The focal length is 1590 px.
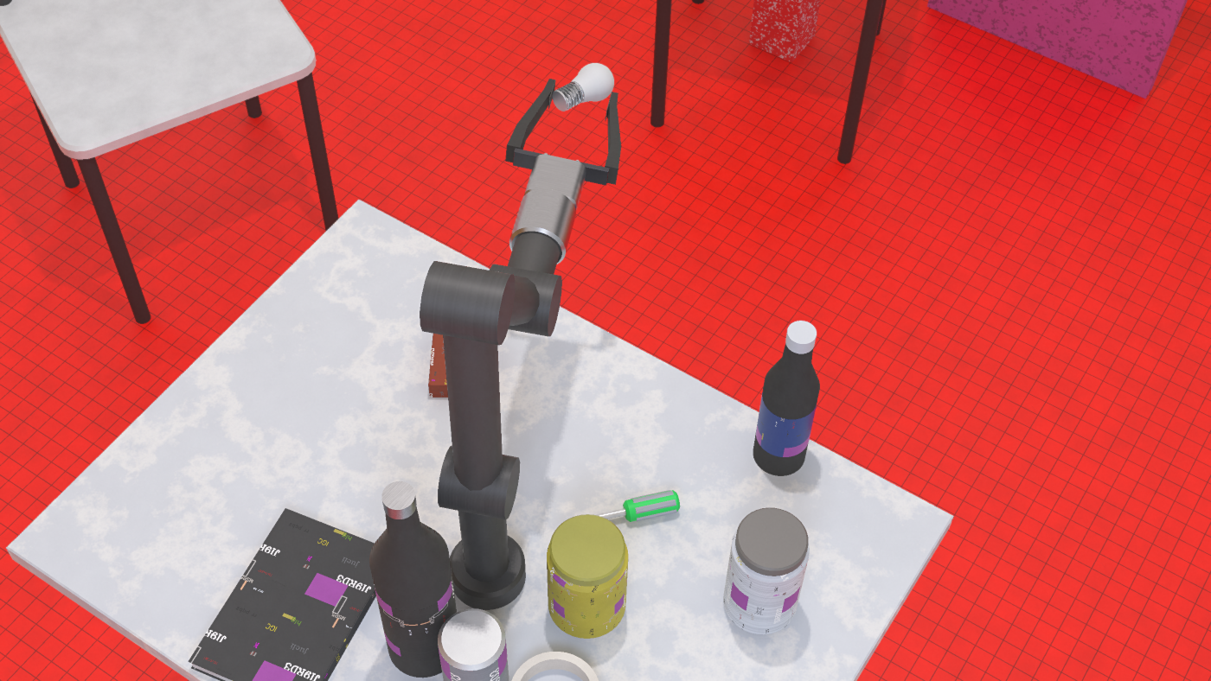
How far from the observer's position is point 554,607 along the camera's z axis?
165.2 centimetres

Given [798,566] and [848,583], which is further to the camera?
[848,583]

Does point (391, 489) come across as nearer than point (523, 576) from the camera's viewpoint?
Yes

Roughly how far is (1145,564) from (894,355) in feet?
1.83

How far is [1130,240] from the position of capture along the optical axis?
9.952 ft

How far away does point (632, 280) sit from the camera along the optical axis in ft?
9.70

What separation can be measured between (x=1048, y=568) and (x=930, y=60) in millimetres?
1193

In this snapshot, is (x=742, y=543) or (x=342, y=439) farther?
(x=342, y=439)

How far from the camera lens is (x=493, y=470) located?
4.977ft

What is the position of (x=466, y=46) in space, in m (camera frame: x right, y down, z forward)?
(-0.290, -0.615, 3.327)

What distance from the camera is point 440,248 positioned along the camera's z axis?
199.5cm

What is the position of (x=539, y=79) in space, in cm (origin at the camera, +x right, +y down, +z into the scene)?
(-13.6, -53.7, 327.2)

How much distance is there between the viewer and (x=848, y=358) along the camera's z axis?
2.86 metres

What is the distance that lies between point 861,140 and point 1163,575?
3.454 ft

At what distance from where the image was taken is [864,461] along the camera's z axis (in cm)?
272.7

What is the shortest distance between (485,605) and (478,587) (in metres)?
0.02

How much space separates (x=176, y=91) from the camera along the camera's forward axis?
2.59 m
